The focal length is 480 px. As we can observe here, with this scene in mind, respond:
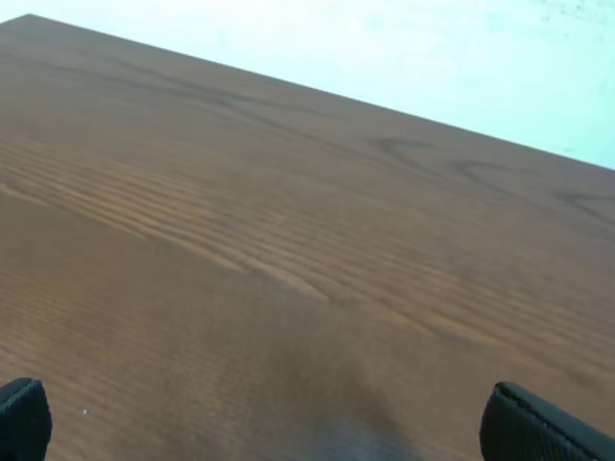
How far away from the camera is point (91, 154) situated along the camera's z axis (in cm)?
40.8

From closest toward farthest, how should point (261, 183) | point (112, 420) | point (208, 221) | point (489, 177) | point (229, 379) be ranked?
point (112, 420), point (229, 379), point (208, 221), point (261, 183), point (489, 177)

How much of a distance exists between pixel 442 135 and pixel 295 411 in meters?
0.415

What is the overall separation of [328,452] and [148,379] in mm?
104

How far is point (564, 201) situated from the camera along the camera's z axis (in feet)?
1.666

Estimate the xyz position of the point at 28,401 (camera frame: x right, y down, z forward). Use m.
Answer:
(-0.052, 0.032, 0.083)

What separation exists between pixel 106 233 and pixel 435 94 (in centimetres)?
44.8

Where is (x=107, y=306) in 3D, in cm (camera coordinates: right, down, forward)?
(-12.5, 4.8, 28.6)

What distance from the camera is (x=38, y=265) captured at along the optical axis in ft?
0.980

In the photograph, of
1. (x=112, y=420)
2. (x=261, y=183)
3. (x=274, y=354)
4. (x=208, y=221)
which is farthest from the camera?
(x=261, y=183)

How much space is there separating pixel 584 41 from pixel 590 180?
0.501 ft

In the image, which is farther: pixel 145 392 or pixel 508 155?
pixel 508 155

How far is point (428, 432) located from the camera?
268 millimetres

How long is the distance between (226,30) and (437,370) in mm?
509

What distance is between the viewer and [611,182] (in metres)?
0.566

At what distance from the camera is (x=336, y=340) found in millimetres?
305

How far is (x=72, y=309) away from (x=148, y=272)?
0.055m

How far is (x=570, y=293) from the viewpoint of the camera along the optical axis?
1.288 feet

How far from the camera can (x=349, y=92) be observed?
634 mm

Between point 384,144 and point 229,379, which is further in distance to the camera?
point 384,144

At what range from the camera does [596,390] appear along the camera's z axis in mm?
319

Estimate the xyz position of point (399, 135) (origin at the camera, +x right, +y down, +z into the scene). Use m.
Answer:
(0.102, -0.108, 0.555)

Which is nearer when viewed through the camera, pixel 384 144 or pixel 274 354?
pixel 274 354
